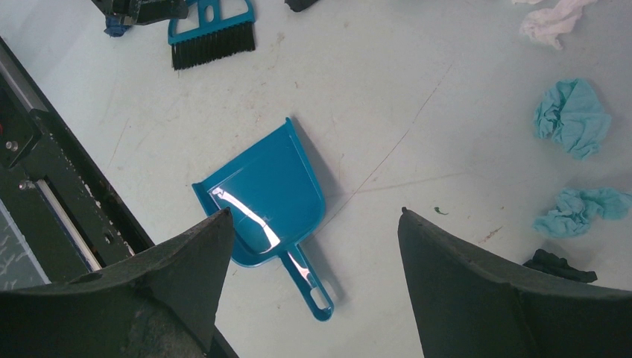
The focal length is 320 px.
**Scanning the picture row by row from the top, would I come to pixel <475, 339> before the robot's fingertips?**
no

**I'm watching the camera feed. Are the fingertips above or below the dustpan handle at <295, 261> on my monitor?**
above

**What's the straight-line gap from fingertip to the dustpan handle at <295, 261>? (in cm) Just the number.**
17.7

